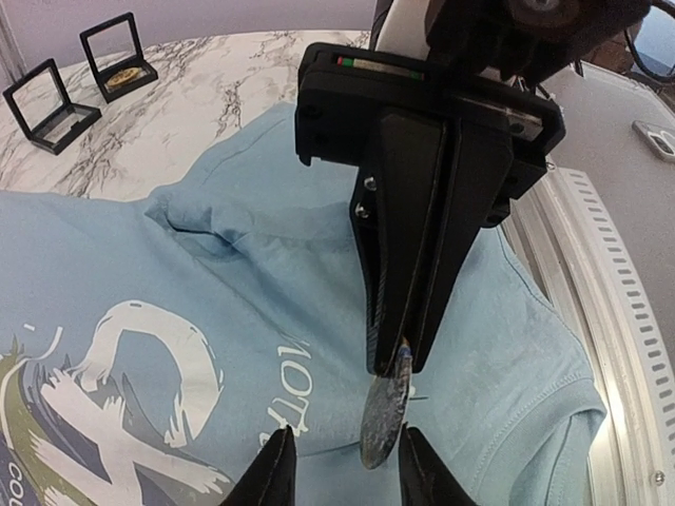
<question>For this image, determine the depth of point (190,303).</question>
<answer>0.191 metres or so.</answer>
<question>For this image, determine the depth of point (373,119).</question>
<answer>0.111 metres or so.</answer>
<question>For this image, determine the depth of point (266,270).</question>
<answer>0.204 metres or so.</answer>
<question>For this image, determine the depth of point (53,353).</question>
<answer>0.164 metres or so.</answer>
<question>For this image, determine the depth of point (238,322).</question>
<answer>0.187 metres or so.</answer>
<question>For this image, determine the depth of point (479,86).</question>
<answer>0.110 metres or so.</answer>
